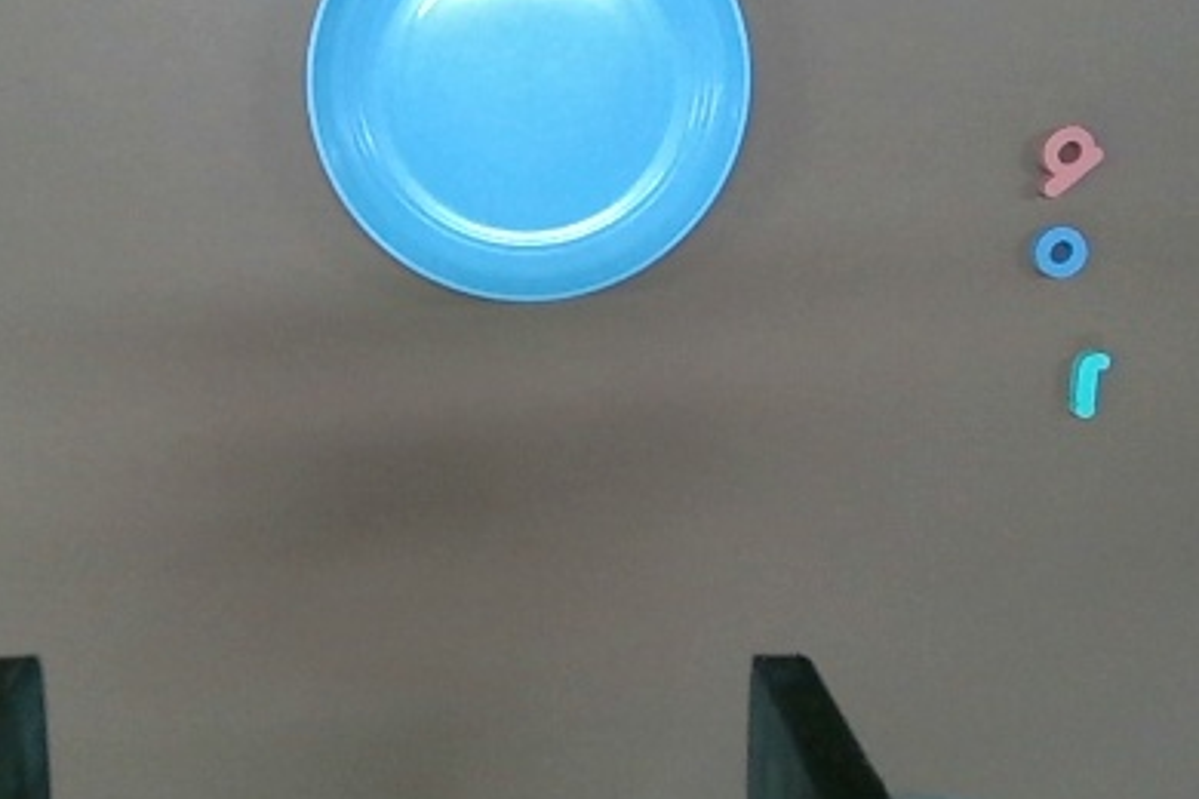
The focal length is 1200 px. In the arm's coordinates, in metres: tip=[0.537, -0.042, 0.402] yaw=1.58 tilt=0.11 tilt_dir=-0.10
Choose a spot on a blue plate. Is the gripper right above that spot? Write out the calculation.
Blue plate: pixel (524, 81)
Going straight down, the gripper lands at: (464, 196)
Gap right in the image ~ 0.028 m
Gap up in the image ~ 0.052 m
Image right, in the arm's axes = (cos(yaw), sin(yaw)) = (cos(1.58), sin(1.58)) = (-0.009, 1.000)
Image up, in the arm's axes = (-sin(yaw), cos(yaw)) = (-1.000, -0.009)
Move = gap right * image right + gap up * image up = 0.028 * (-0.009, 1.000) + 0.052 * (-1.000, -0.009) = (-0.052, 0.028) m
Target = tip + move = (0.537, -0.042) + (-0.052, 0.028) = (0.485, -0.014) m
Length of the move = sqrt((-0.052)**2 + 0.028**2) = 0.059 m
Lined up (within 0.02 m)? 0.059 >= 0.02, so no
